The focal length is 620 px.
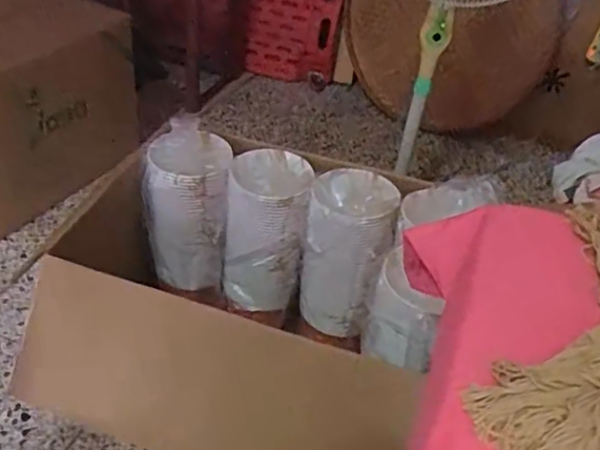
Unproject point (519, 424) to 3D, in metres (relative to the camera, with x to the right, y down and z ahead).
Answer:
(0.147, 0.133, 0.425)

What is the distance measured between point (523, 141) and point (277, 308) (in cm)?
150.2

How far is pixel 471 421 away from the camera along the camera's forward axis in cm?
43.1

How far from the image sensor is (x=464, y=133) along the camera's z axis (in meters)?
2.452

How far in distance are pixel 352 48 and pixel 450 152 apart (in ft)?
1.921

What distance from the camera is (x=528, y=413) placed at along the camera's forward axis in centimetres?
42.7

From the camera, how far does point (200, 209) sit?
1.222m

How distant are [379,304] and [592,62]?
1.645 metres

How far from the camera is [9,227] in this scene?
1744 millimetres

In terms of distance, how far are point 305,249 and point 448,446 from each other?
0.798m

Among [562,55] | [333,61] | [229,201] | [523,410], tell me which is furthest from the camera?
[333,61]

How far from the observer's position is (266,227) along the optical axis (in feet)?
3.946

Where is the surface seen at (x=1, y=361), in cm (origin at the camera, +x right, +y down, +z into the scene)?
(-67.0, 30.6, 135.9)

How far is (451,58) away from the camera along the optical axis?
2.231 m

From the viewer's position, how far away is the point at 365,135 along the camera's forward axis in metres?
2.241

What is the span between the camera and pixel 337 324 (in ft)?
4.258

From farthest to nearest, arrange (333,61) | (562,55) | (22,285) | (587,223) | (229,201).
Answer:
(333,61) → (562,55) → (22,285) → (229,201) → (587,223)

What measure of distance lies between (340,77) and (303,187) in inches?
60.05

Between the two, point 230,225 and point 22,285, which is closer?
point 230,225

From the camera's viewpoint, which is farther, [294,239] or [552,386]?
[294,239]

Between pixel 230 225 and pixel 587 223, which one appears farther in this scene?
pixel 230 225

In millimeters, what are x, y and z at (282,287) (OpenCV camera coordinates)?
(-38, 131, 1304)

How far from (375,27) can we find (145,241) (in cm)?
151.9
